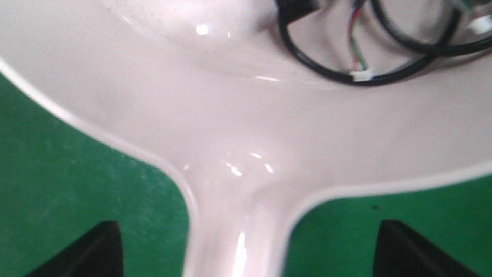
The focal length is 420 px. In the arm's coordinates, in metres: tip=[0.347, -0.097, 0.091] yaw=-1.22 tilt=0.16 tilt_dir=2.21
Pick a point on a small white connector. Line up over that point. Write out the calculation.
Small white connector: pixel (481, 25)
Spot straight below the gripper: (254, 240)
Error right in the picture ≈ 0.072 m
Error up in the picture ≈ 0.056 m
Picture right, in the arm's axes = (cos(yaw), sin(yaw)) = (cos(-1.22), sin(-1.22)) = (0.344, -0.939)
Picture up, in the arm's axes = (-sin(yaw), cos(yaw)) = (0.939, 0.344)
Move = error right · picture right + error up · picture up = 0.072 · (0.344, -0.939) + 0.056 · (0.939, 0.344) = (0.077, -0.048) m
Target = tip + move = (0.347, -0.097) + (0.077, -0.048) = (0.424, -0.145) m
Distance to move = √(0.077² + (-0.048)²) = 0.091 m
Already lined up (within 0.02 m)? 0.091 ≥ 0.02, so no
